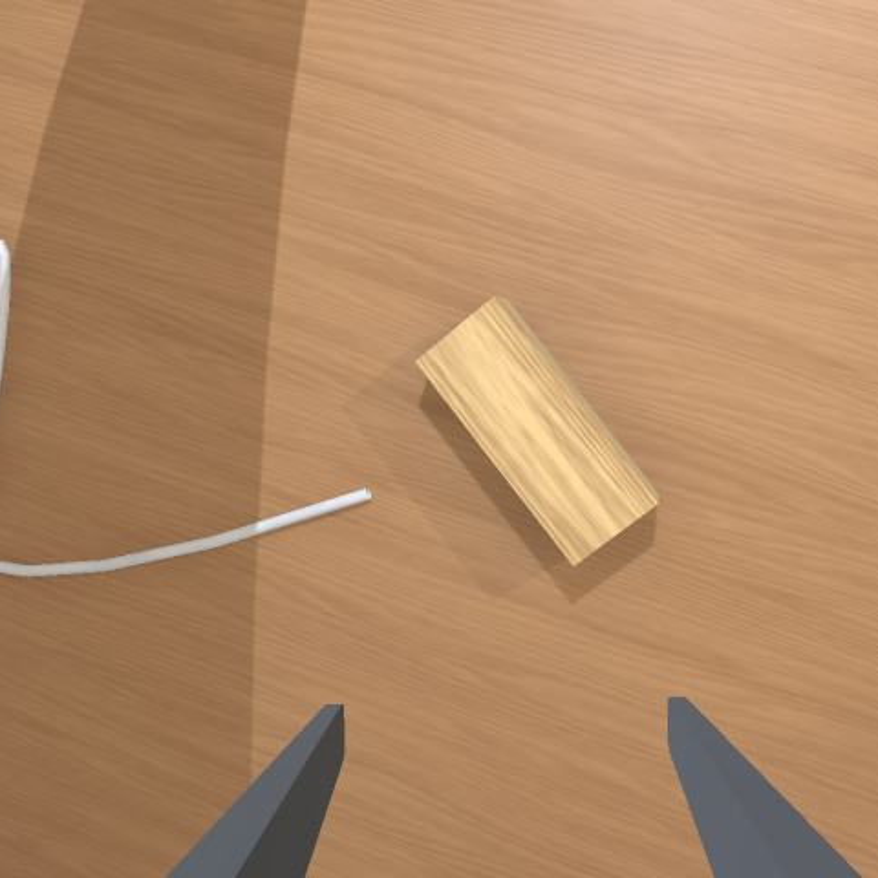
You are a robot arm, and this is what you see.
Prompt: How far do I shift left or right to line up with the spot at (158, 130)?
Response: Left by 17 centimeters.

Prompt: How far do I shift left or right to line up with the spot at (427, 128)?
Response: Left by 4 centimeters.

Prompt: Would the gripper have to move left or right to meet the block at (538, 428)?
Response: Right.

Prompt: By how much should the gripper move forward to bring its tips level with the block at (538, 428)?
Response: 23 centimeters.

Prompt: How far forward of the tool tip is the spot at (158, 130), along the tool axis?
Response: 30 centimeters.

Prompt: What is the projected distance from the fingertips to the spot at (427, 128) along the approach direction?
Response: 27 centimeters.

